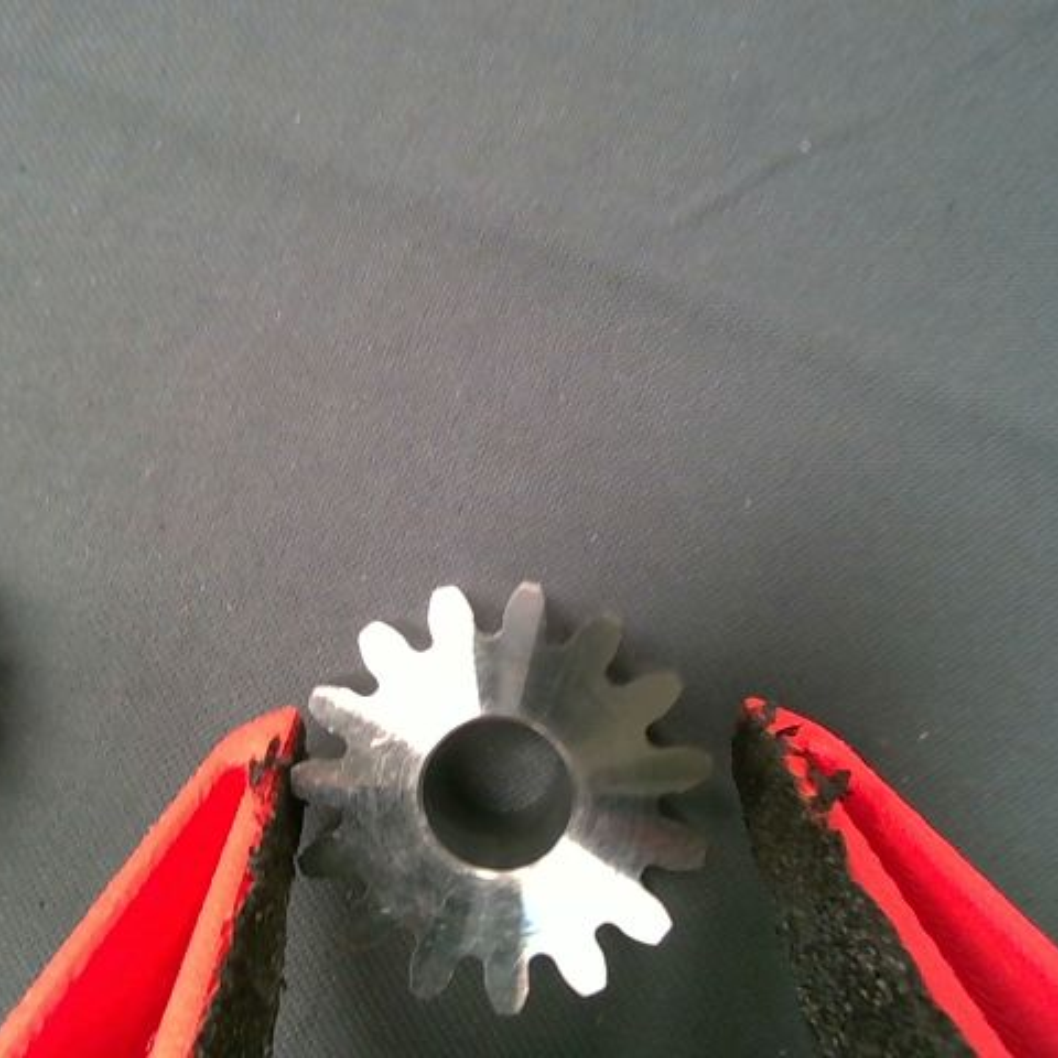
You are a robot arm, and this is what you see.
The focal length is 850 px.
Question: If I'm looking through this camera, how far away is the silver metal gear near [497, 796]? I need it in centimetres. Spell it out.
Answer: nine centimetres

